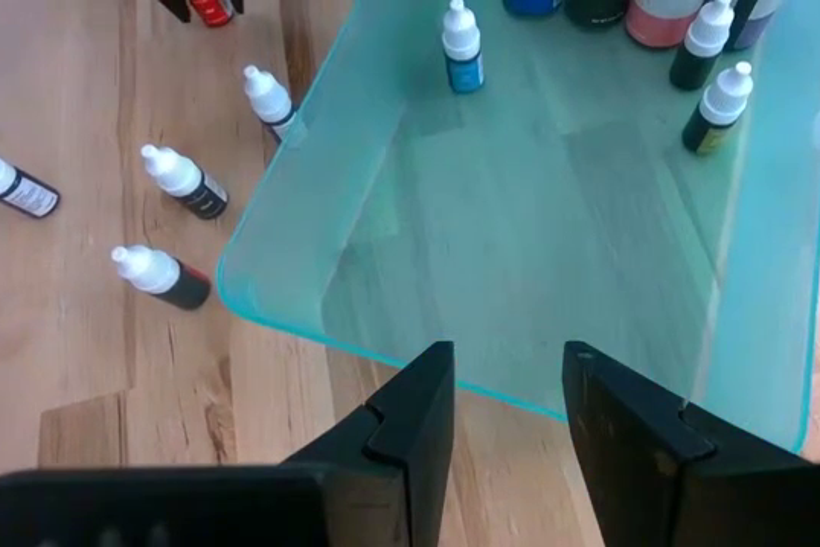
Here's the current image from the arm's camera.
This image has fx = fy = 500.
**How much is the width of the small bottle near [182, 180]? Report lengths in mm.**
17 millimetres

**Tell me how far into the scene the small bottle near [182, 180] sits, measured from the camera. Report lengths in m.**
0.22 metres

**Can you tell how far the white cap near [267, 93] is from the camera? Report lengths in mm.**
226 millimetres

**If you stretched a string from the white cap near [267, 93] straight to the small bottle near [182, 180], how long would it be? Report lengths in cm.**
6 centimetres

